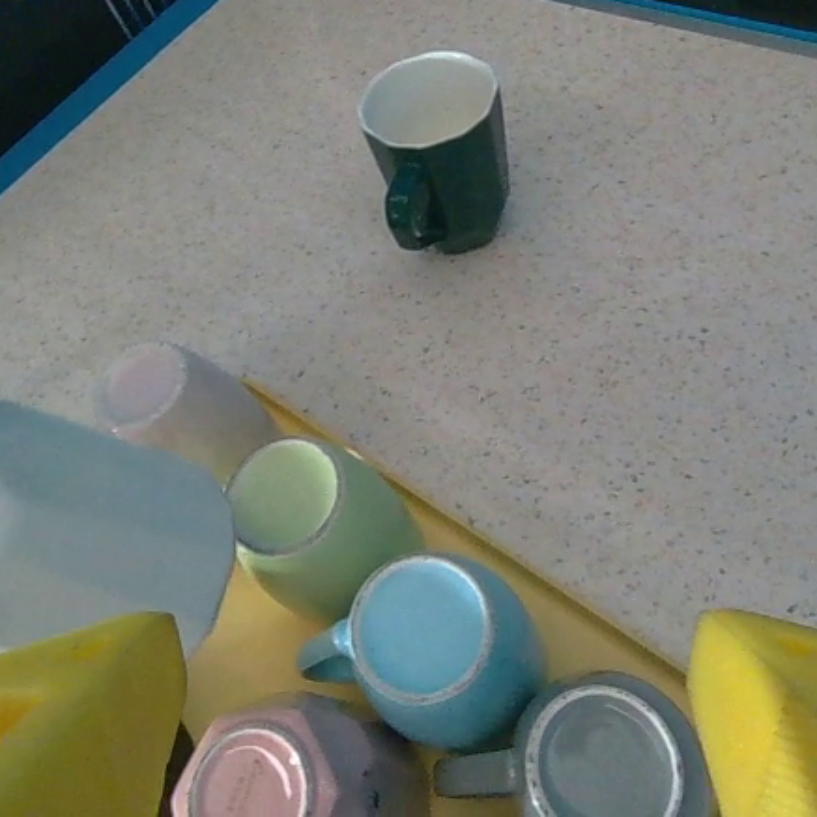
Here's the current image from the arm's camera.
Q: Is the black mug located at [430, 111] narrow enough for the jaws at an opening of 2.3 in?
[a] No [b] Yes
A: a
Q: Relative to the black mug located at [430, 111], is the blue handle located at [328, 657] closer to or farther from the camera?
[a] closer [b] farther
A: a
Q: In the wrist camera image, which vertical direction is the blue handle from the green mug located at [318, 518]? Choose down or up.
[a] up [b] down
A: b
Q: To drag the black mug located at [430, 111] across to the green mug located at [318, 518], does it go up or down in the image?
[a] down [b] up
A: a
